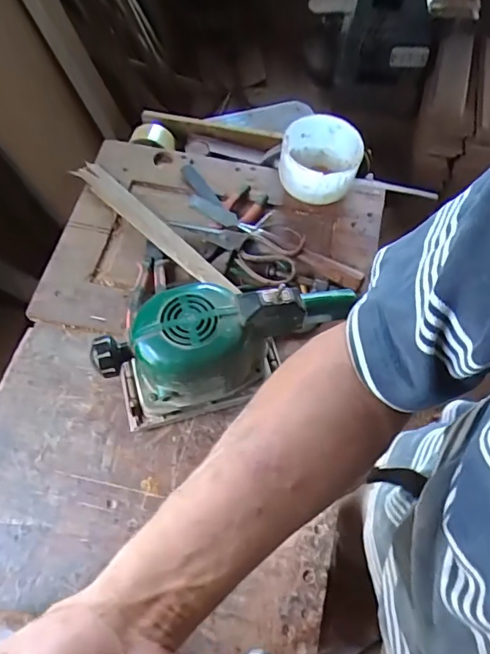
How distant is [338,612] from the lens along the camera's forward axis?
90.6cm

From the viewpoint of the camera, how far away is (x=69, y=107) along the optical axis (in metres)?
1.424

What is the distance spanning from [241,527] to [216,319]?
26.6 centimetres

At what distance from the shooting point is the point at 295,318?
0.566m

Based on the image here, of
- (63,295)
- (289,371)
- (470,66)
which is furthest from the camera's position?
(470,66)

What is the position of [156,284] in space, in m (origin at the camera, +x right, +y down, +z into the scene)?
(-0.129, -0.061, 0.726)

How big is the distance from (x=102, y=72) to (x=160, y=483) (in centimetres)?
124.4

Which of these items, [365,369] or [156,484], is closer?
[365,369]

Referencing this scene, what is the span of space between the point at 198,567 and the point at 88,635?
0.213ft

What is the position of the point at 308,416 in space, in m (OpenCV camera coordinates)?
(0.041, 0.057, 0.319)

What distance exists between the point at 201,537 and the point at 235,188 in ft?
2.090

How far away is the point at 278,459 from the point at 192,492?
0.057m

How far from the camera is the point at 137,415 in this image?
63.3 centimetres

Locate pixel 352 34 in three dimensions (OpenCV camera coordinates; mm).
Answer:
(419, -1137, 1938)

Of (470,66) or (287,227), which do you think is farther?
(470,66)

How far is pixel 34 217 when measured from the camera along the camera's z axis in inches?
50.75

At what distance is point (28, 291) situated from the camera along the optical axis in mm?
1323

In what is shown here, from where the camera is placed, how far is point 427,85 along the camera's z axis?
66.85 inches

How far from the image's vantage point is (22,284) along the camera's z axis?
130.2 cm

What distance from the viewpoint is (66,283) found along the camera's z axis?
2.427ft

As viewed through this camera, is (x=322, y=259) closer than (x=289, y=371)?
No

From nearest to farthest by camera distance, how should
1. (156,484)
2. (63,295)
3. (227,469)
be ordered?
1. (227,469)
2. (156,484)
3. (63,295)

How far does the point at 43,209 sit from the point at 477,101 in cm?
138.3
